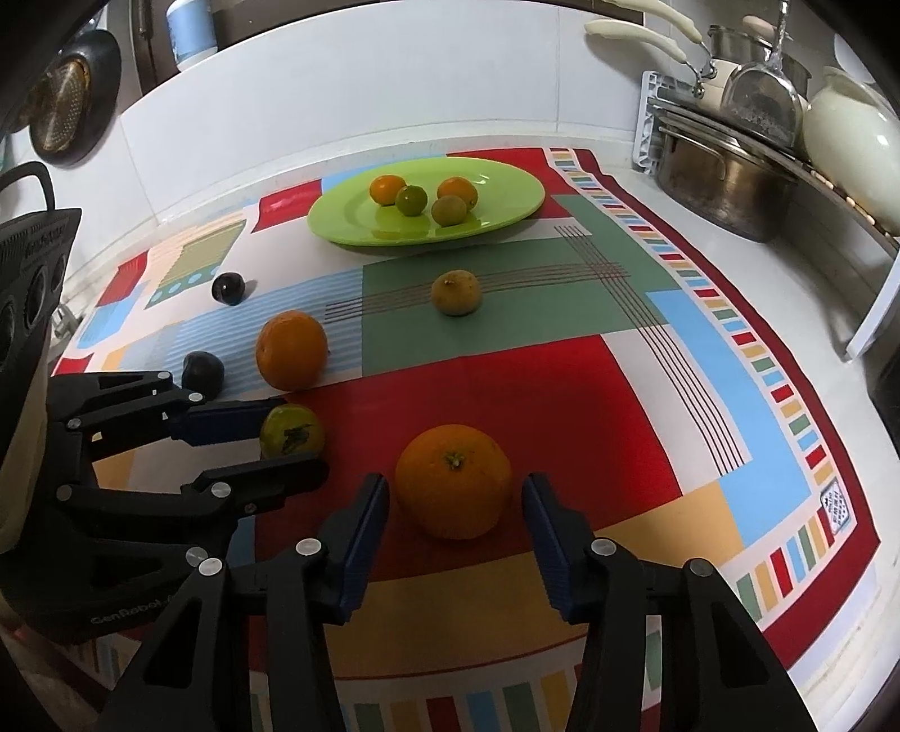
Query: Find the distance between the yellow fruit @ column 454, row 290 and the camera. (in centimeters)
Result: Roughly 18.1 cm.
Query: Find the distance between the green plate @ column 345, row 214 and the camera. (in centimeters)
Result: Roughly 28.3 cm.
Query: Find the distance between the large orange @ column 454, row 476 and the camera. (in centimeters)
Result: Roughly 10.5 cm.
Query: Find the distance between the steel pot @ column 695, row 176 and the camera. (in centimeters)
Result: Roughly 27.2 cm.
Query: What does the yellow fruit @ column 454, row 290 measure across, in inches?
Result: Something like 1.1 in.
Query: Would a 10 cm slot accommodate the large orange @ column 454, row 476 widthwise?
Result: Yes
